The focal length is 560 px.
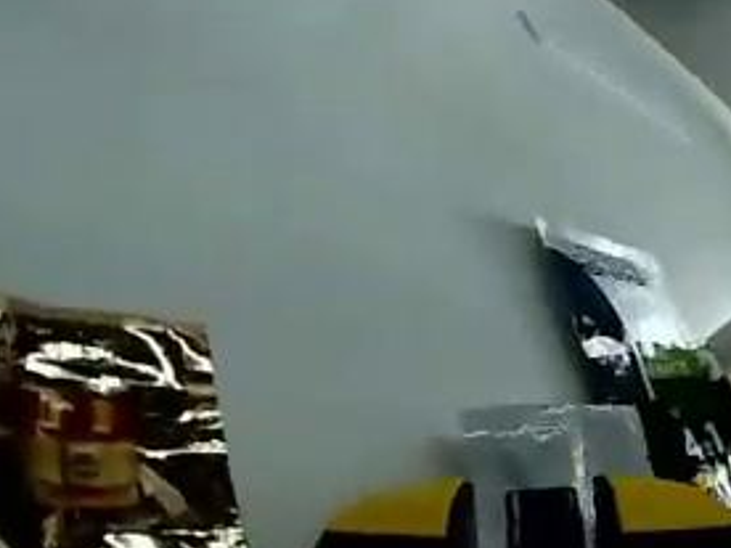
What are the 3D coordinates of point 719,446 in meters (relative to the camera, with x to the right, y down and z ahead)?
(0.150, 0.082, 0.203)

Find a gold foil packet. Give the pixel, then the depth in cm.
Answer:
(91, 451), 9.8 cm

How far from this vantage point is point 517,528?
0.415 ft

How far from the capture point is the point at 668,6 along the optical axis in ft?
8.67

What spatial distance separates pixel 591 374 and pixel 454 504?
11.1 centimetres

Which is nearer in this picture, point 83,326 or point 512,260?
point 83,326

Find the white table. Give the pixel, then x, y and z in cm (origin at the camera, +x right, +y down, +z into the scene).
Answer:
(210, 64), at (-6.0, -7.1, 18.7)

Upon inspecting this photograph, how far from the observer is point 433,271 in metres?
0.19

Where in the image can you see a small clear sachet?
(541, 488)

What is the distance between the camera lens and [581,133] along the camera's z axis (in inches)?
13.81

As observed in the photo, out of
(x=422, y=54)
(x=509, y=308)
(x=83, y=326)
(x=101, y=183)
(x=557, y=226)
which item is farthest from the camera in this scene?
(x=422, y=54)

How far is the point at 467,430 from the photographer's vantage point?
0.15 metres

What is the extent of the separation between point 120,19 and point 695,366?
0.29 metres

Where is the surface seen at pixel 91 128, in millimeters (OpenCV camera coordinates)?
(-81, -38, 143)

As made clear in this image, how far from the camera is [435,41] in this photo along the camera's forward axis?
12.19 inches

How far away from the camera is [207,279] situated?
140 millimetres

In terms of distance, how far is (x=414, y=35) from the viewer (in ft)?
0.97

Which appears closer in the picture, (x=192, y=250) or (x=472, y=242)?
(x=192, y=250)

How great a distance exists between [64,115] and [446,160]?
15.6 centimetres

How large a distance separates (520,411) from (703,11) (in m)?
3.29
